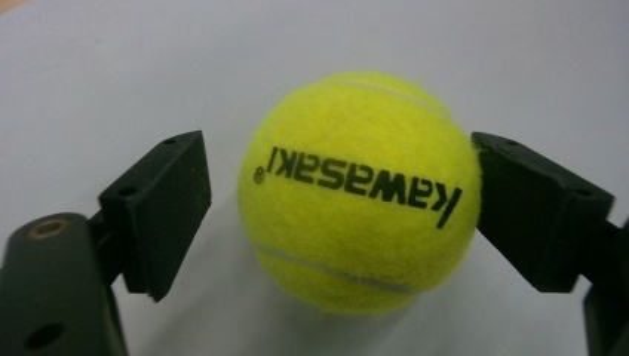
### For the log: distance between the surface at 304,292 and the surface at 287,275? Reply in plain English.
approx 0.6cm

### Point to the ball, then give the depth in centimetres.
356,193, 6.3cm

